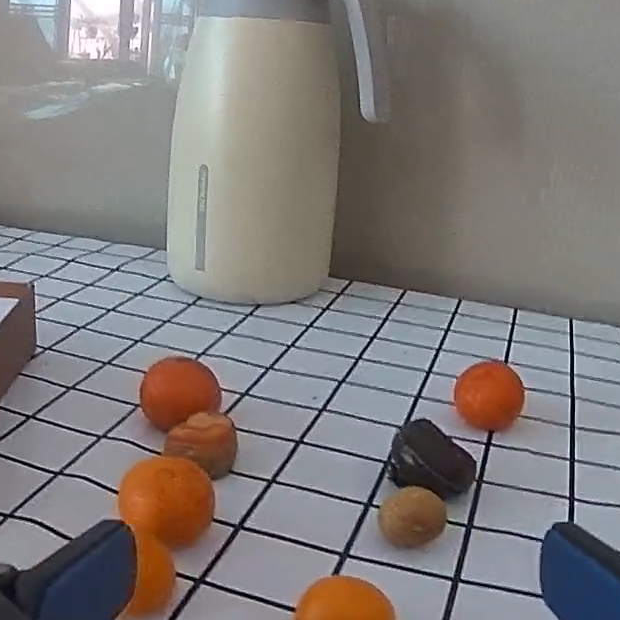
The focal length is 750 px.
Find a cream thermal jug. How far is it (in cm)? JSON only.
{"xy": [251, 206], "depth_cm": 53.4}
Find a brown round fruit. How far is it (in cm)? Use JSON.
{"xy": [412, 517], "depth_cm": 30.1}
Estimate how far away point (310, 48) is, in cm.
51.0
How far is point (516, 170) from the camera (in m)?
0.61
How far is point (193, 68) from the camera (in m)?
0.52
